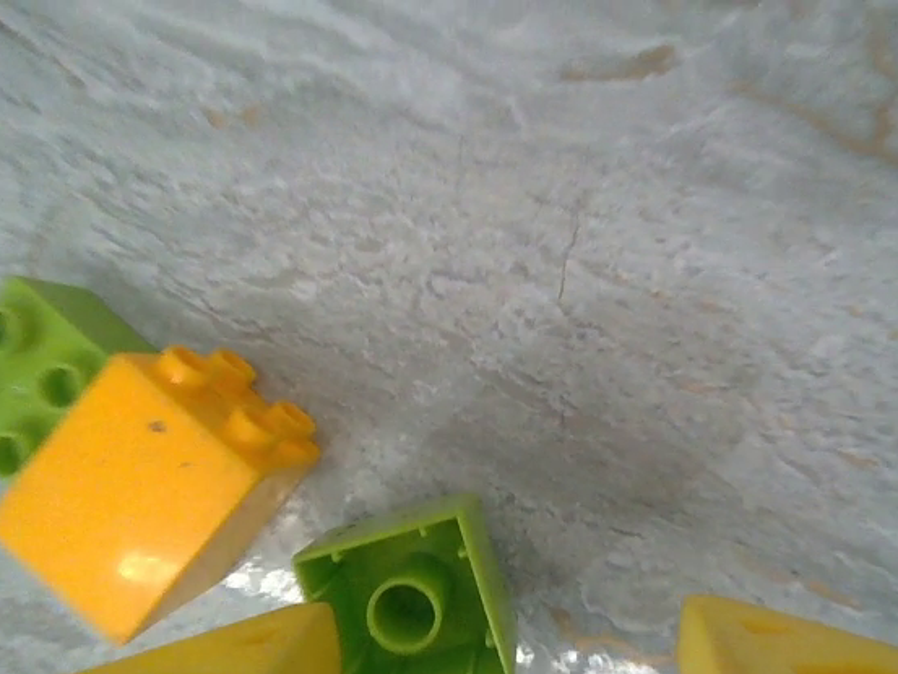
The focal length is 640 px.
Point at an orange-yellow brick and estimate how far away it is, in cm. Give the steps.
Location: (140, 488)
Edges: (63, 598), (249, 364)
Apparent span = √((249 − 63)² + (598 − 364)²) = 299 px
Actual span ≈ 5.2 cm
Depth = focal length × actual span ÷ apparent span = 640 × 5.2 ÷ 299 = 11.1 cm
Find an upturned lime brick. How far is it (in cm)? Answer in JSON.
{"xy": [410, 604], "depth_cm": 12.1}
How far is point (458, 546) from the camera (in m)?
0.123
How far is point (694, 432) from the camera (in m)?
0.129
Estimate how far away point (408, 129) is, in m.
0.130
